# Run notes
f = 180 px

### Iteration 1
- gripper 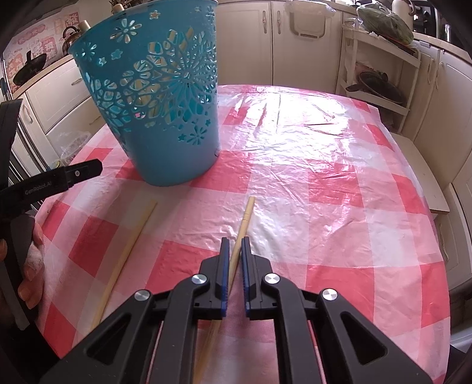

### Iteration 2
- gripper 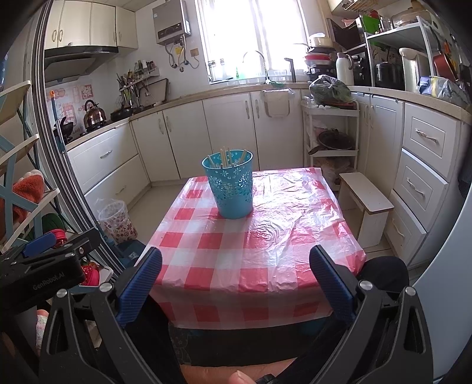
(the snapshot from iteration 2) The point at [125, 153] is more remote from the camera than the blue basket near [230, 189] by 950mm.
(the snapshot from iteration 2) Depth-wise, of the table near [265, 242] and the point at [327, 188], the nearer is the table near [265, 242].
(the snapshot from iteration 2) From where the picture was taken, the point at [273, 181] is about 643mm away.
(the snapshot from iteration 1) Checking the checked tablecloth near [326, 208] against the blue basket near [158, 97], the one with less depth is the blue basket.
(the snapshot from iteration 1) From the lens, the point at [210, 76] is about 127mm away.
